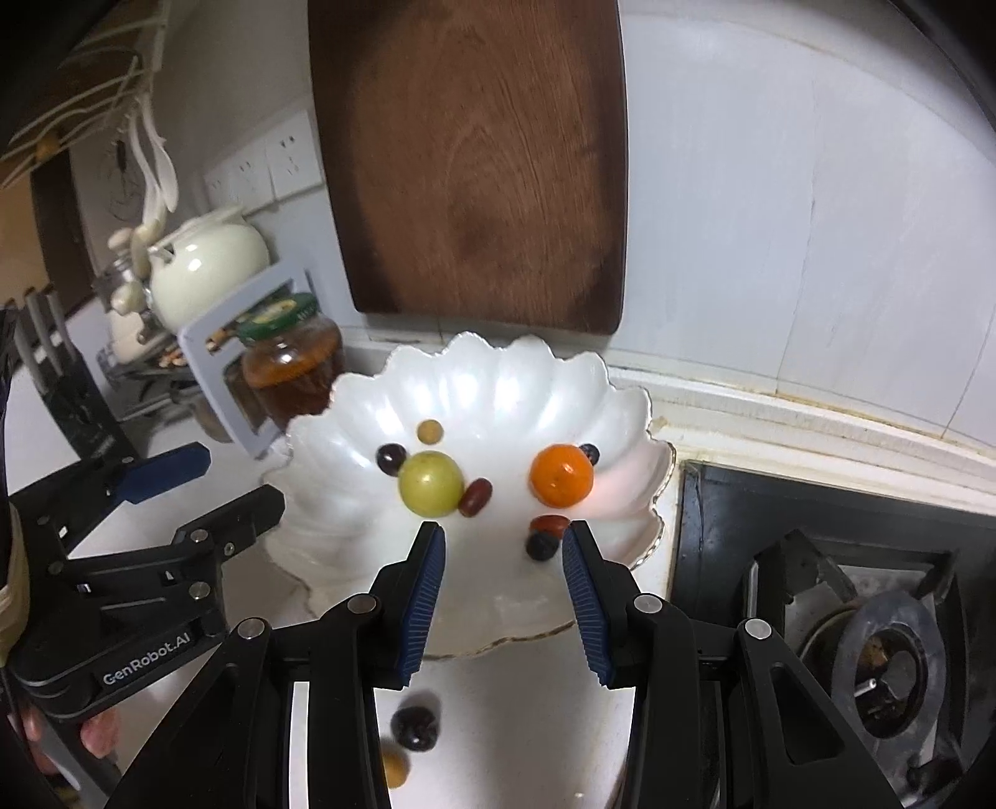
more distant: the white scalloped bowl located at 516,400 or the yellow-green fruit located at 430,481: white scalloped bowl
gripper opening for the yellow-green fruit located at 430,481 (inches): 2
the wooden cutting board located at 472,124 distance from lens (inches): 8
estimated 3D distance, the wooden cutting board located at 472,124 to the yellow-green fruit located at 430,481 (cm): 26
